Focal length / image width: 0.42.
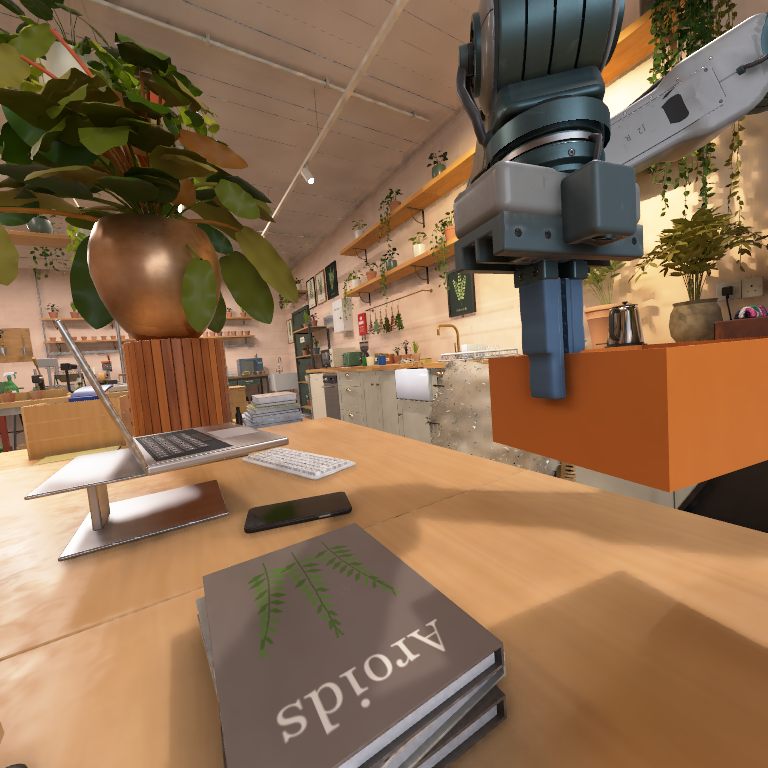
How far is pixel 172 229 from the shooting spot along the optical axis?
115.8cm

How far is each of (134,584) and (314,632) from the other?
0.274 m

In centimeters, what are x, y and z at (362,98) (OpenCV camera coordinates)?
(-16.0, -212.7, 255.0)

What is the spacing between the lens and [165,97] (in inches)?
46.85

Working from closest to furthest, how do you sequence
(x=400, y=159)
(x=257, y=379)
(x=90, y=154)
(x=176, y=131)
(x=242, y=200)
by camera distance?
(x=90, y=154), (x=242, y=200), (x=176, y=131), (x=400, y=159), (x=257, y=379)

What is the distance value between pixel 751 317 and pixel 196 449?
1.700 meters

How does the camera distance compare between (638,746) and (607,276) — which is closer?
(638,746)

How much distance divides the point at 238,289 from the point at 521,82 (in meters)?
1.740

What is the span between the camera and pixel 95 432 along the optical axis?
1.224 meters

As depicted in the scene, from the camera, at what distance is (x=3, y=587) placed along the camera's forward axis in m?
0.387

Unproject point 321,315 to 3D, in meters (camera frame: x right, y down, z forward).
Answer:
(-1.079, -1.183, 5.910)

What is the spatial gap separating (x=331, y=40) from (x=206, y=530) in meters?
2.851

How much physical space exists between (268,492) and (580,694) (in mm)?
522

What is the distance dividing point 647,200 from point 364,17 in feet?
6.279

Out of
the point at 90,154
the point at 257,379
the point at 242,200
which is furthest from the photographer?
the point at 257,379

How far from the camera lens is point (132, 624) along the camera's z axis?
1.022ft

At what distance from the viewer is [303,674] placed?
7.72 inches

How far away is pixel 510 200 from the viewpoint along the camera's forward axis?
17.7cm

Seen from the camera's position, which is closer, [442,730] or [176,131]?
[442,730]

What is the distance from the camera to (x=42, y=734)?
0.719ft

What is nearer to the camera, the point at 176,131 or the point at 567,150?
the point at 567,150

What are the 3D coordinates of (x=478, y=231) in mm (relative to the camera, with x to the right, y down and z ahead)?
(54, -87, 196)

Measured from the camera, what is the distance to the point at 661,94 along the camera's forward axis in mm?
469
